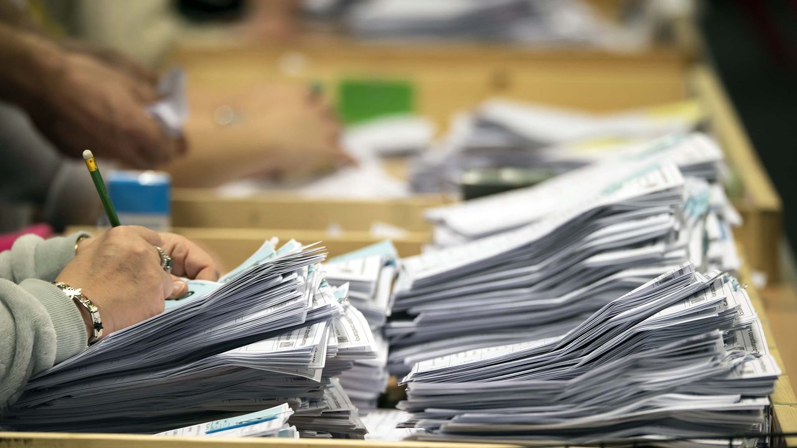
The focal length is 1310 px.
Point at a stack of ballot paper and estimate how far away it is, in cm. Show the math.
Location: (613, 374)
Opposite edges: (399, 407), (766, 352)
Apparent size = √((766 − 399)² + (407 − 352)²) = 371 px
Physical size ≈ 31.5 cm
Distance = focal length × physical size / apparent size = 1310 × 31.5 / 371 = 111.2 cm
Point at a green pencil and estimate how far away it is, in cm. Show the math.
Location: (100, 188)
Opposite edges: (85, 150), (116, 226)
Apparent size = √((116 − 85)² + (226 − 150)²) = 82 px
Physical size ≈ 7.4 cm
Distance = focal length × physical size / apparent size = 1310 × 7.4 / 82 = 118.2 cm
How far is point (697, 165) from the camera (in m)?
1.424
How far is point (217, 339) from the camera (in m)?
1.134
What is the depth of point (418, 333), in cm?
129.6
